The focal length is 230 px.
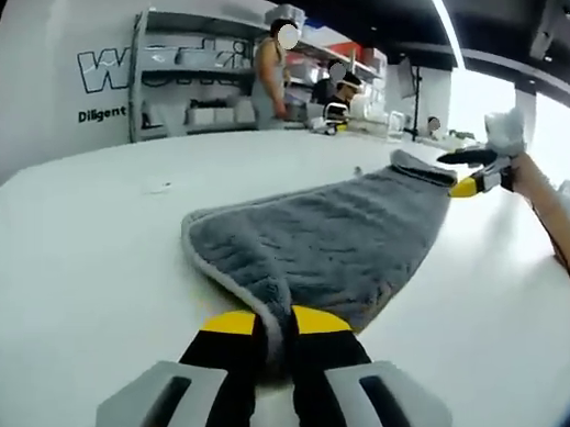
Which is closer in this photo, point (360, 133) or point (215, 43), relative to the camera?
point (360, 133)

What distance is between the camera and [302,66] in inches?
102.52

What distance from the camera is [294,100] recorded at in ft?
10.71

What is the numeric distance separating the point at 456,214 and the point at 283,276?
0.31m

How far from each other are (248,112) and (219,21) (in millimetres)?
1124

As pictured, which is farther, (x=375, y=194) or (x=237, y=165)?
(x=237, y=165)

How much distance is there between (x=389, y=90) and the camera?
461.2 centimetres

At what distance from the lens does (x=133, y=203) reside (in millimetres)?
249

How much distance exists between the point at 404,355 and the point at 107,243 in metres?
0.24

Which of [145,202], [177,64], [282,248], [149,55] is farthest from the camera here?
[177,64]

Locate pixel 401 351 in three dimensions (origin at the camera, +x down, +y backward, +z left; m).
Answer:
(0.078, -0.102, -0.066)

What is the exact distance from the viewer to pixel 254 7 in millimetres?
2229

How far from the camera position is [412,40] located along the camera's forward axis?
3.20 meters

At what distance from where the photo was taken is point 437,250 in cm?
20.0

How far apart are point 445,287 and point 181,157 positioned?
53.3 centimetres

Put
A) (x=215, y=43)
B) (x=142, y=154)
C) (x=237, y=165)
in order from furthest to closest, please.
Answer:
(x=215, y=43) → (x=142, y=154) → (x=237, y=165)

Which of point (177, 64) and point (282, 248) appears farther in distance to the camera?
point (177, 64)

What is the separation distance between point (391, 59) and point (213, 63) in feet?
15.72

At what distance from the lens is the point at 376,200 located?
29.2 centimetres

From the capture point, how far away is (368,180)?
382mm

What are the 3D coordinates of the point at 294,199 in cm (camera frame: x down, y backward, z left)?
(-1.6, -26.8, -1.1)

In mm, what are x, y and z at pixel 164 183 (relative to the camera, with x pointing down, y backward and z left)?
(-44, -319, 183)

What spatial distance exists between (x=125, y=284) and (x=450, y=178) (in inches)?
23.74
